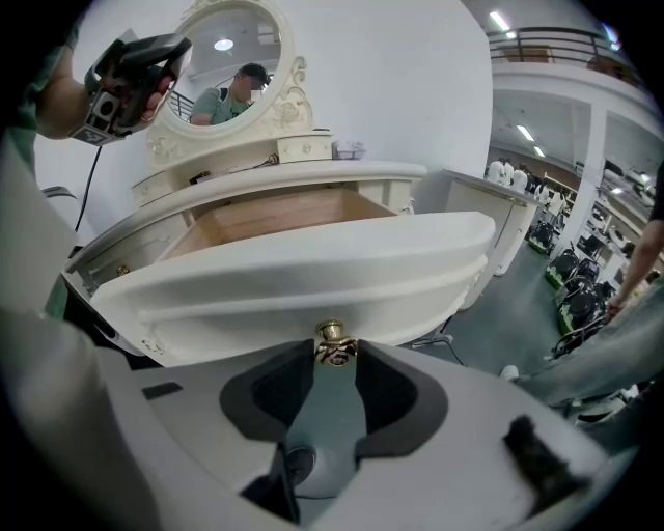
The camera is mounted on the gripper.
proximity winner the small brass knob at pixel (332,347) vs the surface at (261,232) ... The small brass knob at pixel (332,347)
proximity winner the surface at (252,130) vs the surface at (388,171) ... The surface at (388,171)
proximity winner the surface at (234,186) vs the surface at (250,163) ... The surface at (234,186)
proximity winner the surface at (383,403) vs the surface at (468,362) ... The surface at (383,403)
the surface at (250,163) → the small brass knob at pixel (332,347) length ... 62 cm
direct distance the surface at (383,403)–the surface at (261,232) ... 37 cm
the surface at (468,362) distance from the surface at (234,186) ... 103 cm
